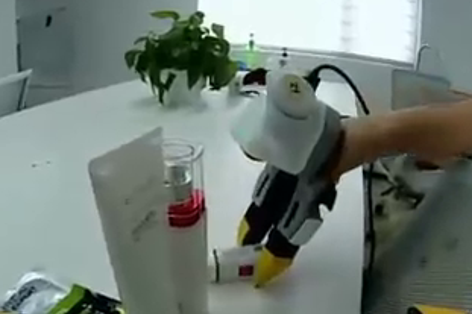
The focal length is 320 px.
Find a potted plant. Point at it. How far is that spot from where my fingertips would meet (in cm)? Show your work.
Where the fingertips would meet: pixel (210, 291), depth ≈ 12.4 cm
Potted plant: pixel (181, 61), depth ≈ 97.7 cm
Forward = object depth - fingertip depth = 97.7 - 12.4 = 85.3 cm
Right of the fingertips ≈ -11.0 cm
Down from the fingertips ≈ -38.6 cm
Total distance = √(forward² + right² + down²) = √(85.3² + (-11.0)² + (-38.6)²) = 94.3 cm
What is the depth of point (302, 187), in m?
0.28
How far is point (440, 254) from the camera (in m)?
0.23
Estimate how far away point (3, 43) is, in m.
2.29
